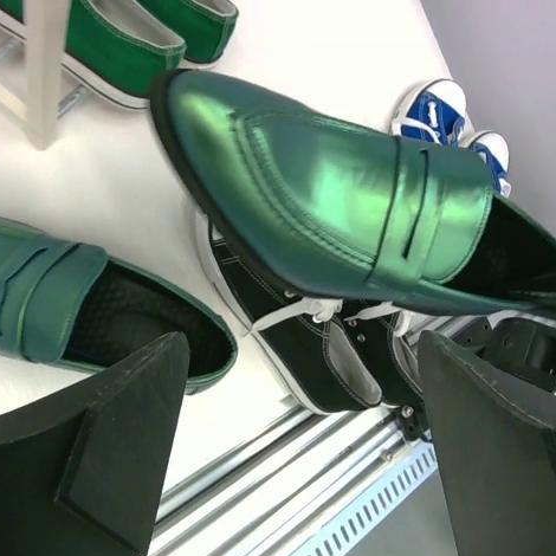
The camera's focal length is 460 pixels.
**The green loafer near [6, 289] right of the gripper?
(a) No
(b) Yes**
a

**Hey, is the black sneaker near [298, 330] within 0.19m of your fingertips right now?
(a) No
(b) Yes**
a

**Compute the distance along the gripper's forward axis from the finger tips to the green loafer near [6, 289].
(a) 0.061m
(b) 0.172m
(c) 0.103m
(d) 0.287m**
c

